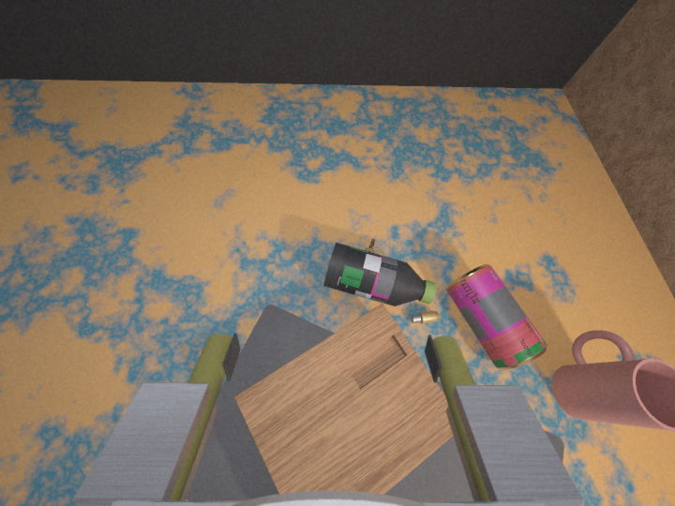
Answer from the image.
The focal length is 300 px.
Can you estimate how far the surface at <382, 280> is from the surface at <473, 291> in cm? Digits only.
11.7

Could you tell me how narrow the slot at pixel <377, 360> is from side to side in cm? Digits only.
2.7

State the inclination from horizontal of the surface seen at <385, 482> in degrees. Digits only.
0

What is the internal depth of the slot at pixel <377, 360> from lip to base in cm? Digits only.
1.0

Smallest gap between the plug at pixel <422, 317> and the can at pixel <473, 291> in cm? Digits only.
2.6

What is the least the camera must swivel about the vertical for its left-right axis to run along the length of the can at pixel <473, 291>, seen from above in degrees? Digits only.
63

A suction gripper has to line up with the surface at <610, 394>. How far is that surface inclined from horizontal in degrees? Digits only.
90

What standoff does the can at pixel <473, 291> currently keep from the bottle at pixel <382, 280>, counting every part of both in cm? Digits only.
2.1

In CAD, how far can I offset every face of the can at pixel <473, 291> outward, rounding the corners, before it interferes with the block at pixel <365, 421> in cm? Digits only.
8.8

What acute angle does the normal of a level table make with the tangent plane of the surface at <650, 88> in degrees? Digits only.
0

